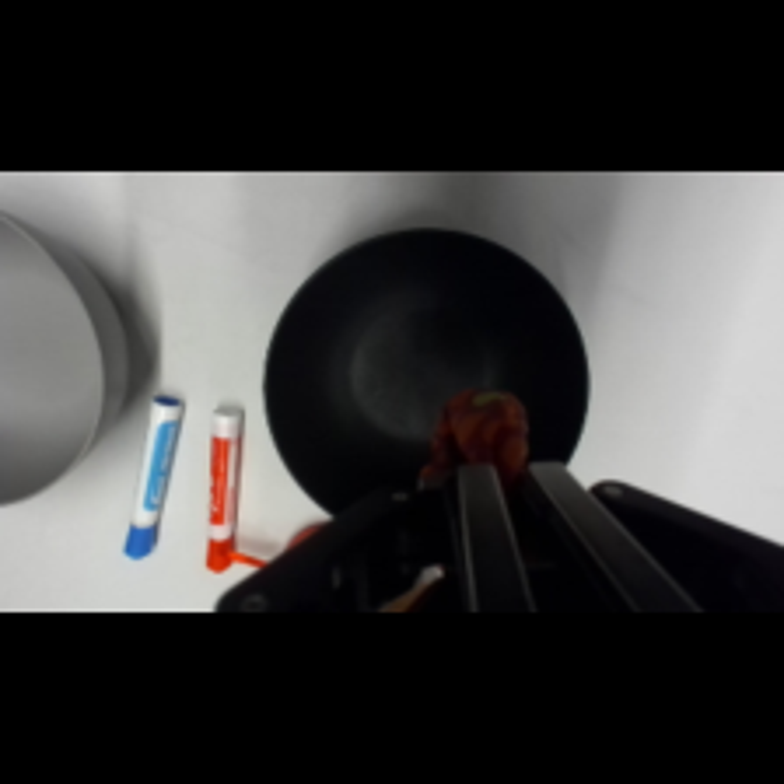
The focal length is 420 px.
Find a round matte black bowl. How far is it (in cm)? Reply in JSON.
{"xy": [362, 362], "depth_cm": 28.4}
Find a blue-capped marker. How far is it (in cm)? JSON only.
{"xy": [166, 414], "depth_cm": 28.0}
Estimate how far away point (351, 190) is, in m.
0.27
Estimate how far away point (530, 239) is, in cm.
27.2
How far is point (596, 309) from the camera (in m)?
0.28
